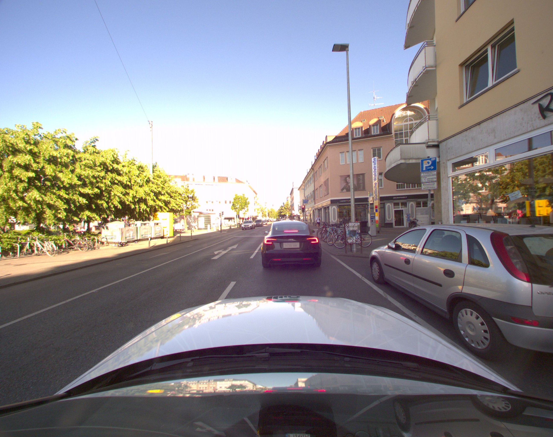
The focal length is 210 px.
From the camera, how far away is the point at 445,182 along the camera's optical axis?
329 inches

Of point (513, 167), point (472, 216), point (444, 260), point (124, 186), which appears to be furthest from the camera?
point (124, 186)

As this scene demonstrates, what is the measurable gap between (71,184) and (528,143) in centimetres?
2176

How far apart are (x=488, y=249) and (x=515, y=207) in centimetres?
600

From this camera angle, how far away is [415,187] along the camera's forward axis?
24.0 metres

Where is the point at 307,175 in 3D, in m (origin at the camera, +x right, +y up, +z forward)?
(6.07, 9.33, 47.16)

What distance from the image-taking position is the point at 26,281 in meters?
6.24

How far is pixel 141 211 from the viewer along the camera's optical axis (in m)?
18.4

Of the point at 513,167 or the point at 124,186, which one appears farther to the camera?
the point at 124,186

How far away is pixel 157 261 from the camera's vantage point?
8270 mm

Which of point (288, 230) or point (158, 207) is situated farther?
point (158, 207)

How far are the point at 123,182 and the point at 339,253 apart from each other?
51.9ft

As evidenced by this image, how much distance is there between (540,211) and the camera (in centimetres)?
541

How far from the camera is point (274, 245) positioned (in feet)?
19.0

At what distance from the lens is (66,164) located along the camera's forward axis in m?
11.7

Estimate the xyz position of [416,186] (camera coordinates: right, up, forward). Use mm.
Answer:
(15794, 3513, 23913)

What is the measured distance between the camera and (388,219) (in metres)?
24.9

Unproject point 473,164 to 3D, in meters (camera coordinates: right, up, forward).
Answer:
(7.67, 2.06, 8.22)

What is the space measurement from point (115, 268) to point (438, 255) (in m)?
9.46

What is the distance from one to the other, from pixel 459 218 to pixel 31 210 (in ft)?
63.5

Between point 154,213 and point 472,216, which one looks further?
point 154,213

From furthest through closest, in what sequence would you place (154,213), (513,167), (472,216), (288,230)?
(154,213) → (513,167) → (472,216) → (288,230)

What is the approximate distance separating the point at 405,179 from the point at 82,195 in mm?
20236
